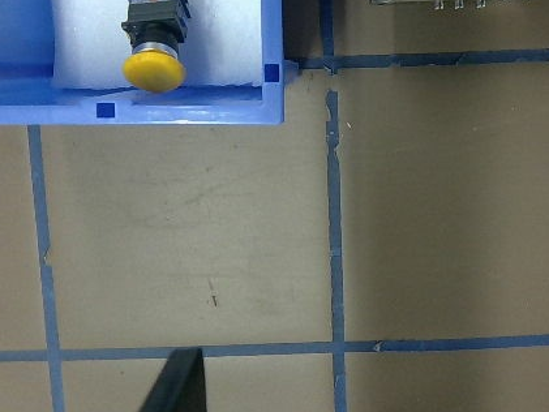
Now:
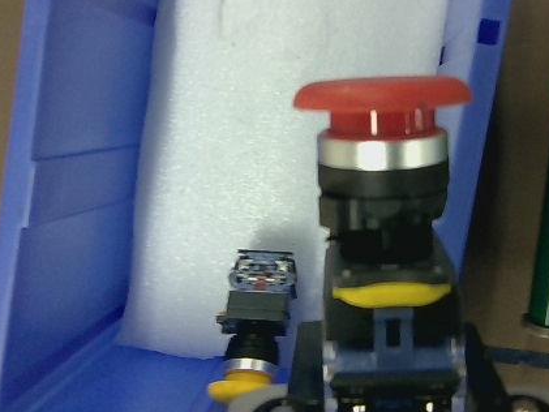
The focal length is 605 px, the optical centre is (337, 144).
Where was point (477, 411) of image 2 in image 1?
on the gripper
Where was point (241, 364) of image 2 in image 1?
[145, 47]
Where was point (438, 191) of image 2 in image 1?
moved
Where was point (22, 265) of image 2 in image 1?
out of view
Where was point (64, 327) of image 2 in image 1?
out of view
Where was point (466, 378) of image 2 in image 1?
on the gripper
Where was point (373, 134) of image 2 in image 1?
out of view
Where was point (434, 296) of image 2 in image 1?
moved
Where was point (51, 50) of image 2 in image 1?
out of view
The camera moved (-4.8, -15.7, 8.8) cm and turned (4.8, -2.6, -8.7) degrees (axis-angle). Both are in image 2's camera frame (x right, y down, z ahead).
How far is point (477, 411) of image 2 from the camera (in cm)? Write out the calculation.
Same point in image 1: it moves with the camera, so can't triangulate
Depth: about 11.9 cm
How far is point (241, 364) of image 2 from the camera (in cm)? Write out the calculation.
Same point in image 1: (145, 47)
Lens distortion: small
With the camera's turn undone = (145, 47) rotated by (-4.8, 2.6, 8.7) degrees = (189, 74)
Shift in y = 74 - 364 = -290 px
Pixels from centre = 74 - 144 = -70 px
Depth = (focal length * move down - pixels from centre * move ahead) / shift = (605 * (-15.7) - (-70) * 8.8) / (-290) = (-9498.5 - (-616)) / (-290) = -8882.5 / (-290) = 30.6 cm
